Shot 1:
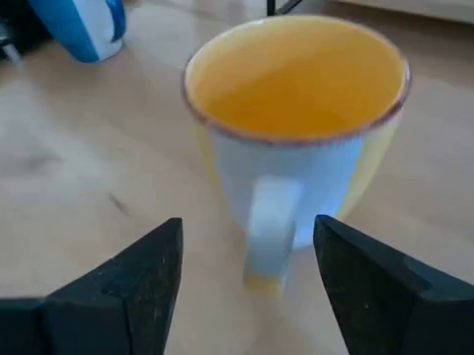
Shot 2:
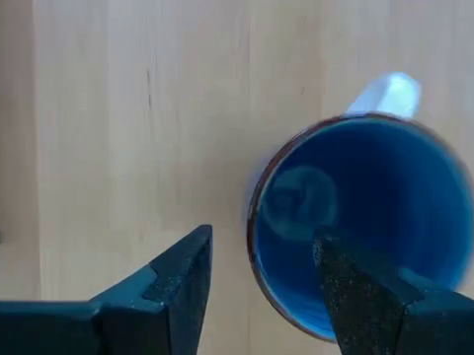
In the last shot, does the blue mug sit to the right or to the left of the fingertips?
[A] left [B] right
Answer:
[B] right
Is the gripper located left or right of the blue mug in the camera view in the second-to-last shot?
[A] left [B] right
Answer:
[B] right
